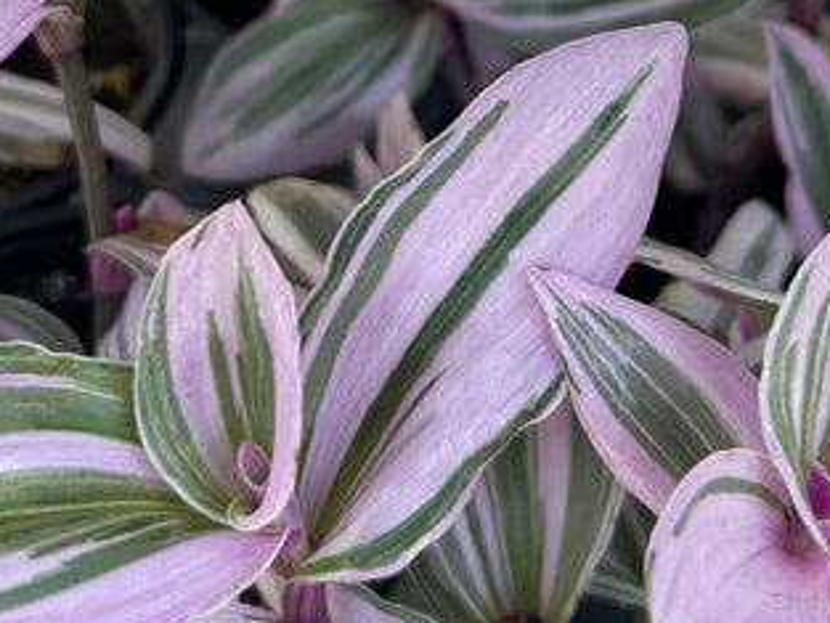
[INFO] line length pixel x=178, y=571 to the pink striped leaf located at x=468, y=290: 49 millimeters
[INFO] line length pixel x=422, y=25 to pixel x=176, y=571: 168 millimeters
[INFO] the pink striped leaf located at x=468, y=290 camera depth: 305 millimeters
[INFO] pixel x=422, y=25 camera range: 441 millimeters
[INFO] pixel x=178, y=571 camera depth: 286 millimeters
